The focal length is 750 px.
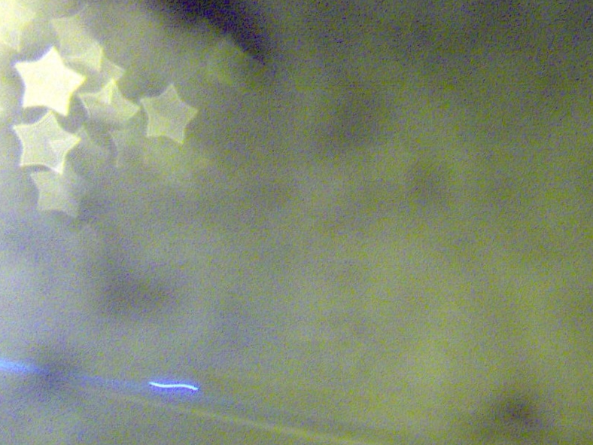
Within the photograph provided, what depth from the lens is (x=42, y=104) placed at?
14005mm

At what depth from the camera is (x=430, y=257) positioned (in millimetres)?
7985

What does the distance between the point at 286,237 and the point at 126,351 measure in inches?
153

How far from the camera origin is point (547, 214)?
22.8 ft

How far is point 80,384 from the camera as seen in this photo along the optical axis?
1042cm

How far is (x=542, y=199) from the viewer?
6985 mm

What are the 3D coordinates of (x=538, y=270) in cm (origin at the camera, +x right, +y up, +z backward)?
(233, -45, -697)

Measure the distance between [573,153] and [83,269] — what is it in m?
9.58

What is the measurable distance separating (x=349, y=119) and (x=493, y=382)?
3.44 m

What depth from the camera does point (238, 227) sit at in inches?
414

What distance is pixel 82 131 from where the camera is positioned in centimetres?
1339

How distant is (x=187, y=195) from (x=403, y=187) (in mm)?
4131

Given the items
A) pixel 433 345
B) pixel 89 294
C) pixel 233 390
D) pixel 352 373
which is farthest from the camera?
pixel 89 294

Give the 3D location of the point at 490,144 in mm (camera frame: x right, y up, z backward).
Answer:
(1959, 769, -7441)

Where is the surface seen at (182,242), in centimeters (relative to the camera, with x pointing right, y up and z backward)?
(-167, -30, -1158)

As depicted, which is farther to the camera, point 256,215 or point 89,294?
point 89,294

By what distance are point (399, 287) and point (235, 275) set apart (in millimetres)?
3041

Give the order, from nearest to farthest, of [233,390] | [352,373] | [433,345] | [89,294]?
[433,345] < [352,373] < [233,390] < [89,294]

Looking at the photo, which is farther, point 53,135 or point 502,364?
point 53,135

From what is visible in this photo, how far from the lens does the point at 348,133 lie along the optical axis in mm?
8892

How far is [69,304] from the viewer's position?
14.1 m

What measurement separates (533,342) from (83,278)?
29.8 feet
